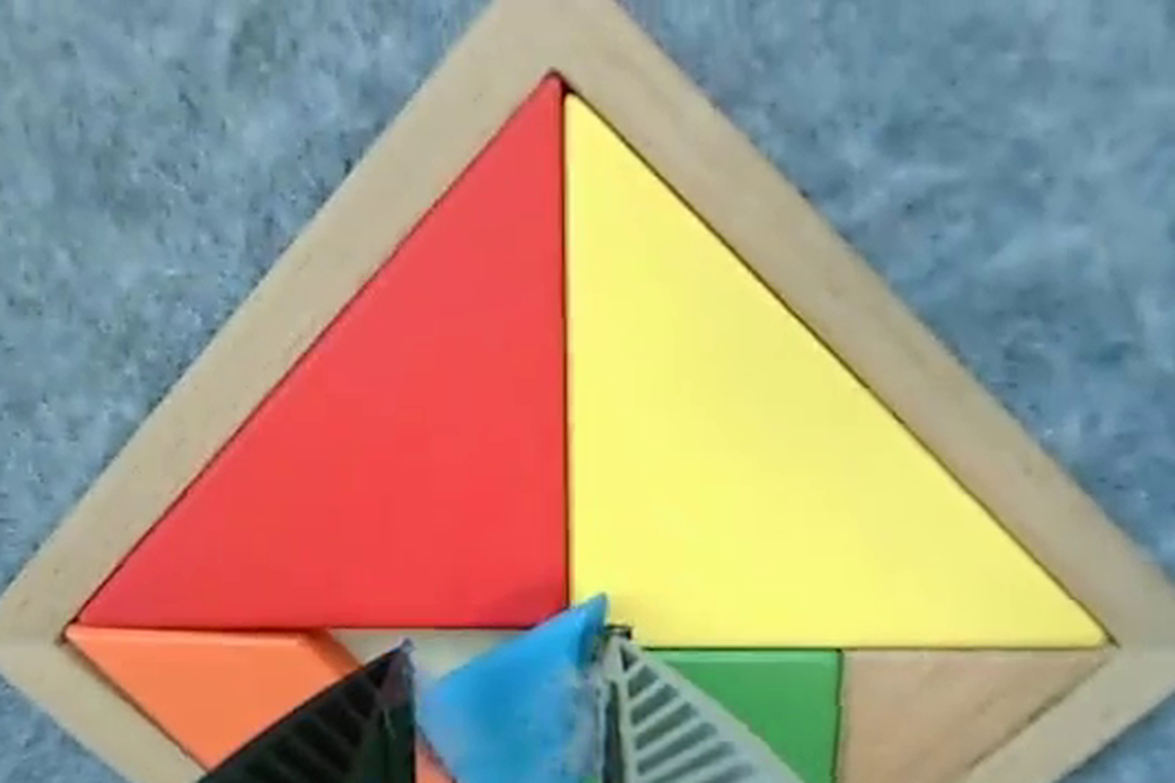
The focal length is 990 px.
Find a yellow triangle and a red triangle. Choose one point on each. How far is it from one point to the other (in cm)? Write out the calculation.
Yellow triangle: pixel (761, 508), depth ~ 12.2 cm
Red triangle: pixel (389, 495), depth ~ 12.7 cm
Gap across the image ~ 4.6 cm
Depth gap = 12.7 - 12.2 = 0.5 cm
Total distance = sqrt(gap across the image**2 + depth gap**2) = sqrt(4.6**2 + 0.5**2) = 4.6 cm
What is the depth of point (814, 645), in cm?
12.6
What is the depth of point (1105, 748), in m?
0.136
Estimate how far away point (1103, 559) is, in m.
0.122
